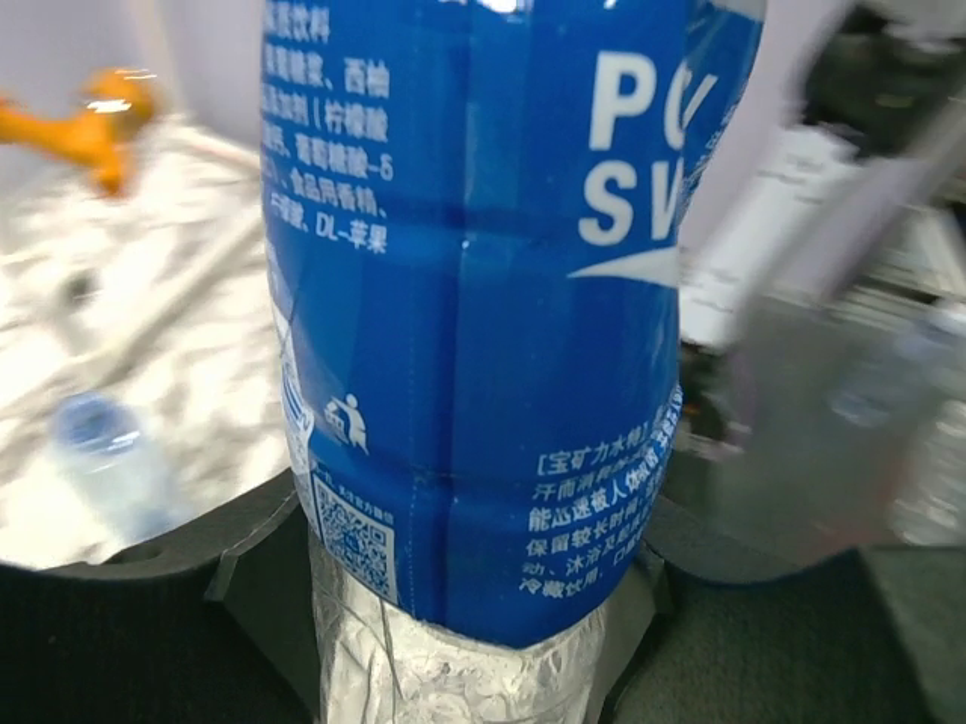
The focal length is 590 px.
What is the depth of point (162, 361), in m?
0.601
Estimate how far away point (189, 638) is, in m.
0.061
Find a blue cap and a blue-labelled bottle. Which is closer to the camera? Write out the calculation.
Blue cap: pixel (88, 423), depth ≈ 36.5 cm
Blue-labelled bottle: pixel (480, 165), depth ≈ 5.4 cm
Depths: 5.4 < 36.5
Answer: blue-labelled bottle
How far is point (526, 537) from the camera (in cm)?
7.0
